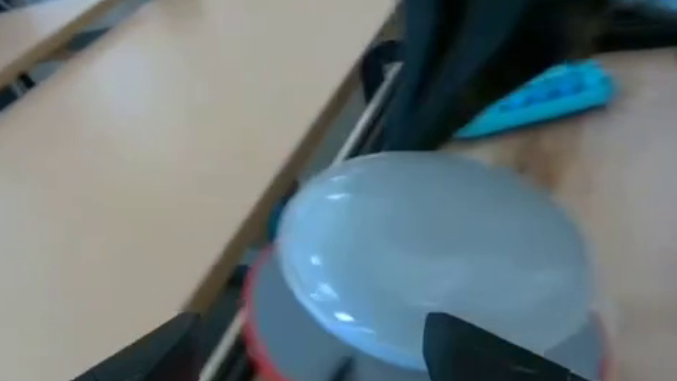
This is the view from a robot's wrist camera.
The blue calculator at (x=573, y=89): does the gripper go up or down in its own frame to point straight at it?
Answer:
up
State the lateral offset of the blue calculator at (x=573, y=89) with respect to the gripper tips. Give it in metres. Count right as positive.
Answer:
0.236
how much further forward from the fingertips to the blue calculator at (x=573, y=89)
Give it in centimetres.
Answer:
30.6
